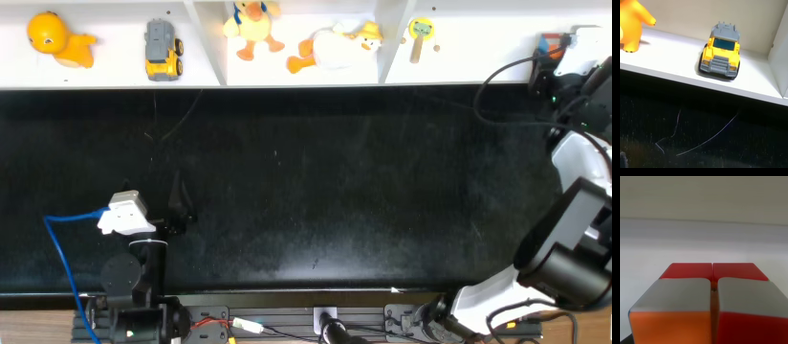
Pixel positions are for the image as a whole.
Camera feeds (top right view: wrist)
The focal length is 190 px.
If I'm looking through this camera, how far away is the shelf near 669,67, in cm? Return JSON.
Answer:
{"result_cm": 29.8}
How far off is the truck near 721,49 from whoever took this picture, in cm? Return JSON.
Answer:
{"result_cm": 27.6}
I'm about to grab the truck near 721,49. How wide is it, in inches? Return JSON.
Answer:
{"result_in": 2.0}
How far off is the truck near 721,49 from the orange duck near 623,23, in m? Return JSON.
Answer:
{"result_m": 0.156}
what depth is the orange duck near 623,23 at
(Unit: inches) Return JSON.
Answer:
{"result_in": 11.4}
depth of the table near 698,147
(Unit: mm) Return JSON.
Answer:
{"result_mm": 301}
